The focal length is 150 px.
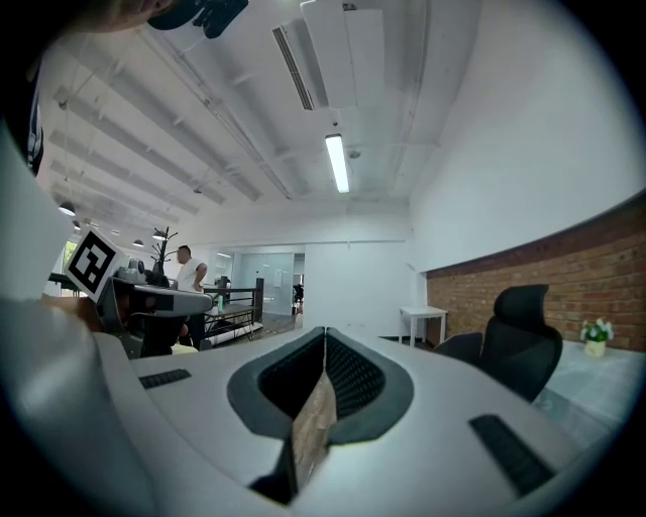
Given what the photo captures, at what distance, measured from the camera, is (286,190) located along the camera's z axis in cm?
334.3

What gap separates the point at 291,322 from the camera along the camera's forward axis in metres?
4.015

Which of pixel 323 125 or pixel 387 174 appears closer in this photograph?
pixel 323 125

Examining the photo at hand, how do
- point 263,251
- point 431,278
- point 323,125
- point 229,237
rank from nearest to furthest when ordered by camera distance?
point 323,125 < point 431,278 < point 229,237 < point 263,251

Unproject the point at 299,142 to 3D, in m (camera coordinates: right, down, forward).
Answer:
(-0.420, -1.867, 2.160)

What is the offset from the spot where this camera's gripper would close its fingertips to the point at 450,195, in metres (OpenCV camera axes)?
(1.570, -0.805, 1.393)

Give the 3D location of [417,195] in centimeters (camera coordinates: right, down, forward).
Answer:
(175.7, -114.9, 252.1)

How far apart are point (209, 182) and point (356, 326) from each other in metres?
4.248

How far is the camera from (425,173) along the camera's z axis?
2.047m

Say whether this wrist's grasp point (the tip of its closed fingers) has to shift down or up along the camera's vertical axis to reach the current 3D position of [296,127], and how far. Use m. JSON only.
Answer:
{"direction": "up", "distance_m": 1.982}

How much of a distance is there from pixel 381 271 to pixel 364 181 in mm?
1847

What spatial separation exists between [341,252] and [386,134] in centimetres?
228.9

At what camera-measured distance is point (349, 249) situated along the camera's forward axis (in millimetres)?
3201

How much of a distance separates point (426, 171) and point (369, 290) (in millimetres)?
2382

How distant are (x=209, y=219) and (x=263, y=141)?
153.35 inches

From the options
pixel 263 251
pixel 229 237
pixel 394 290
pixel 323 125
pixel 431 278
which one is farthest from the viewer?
pixel 263 251

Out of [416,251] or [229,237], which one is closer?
[416,251]

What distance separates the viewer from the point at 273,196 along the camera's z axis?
3824mm

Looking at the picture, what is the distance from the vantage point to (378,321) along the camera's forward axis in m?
2.797

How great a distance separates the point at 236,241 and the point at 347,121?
12.774 ft

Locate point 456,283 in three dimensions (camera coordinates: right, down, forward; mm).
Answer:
(1755, 364, 1637)

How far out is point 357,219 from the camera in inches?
128.96

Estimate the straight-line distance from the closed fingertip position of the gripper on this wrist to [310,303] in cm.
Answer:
323.3

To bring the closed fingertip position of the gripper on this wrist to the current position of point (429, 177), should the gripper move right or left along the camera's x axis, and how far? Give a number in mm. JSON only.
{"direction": "right", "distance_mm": 1639}

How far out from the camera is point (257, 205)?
4.024 metres

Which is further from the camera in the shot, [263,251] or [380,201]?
[263,251]

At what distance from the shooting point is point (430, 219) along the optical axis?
2.121 m
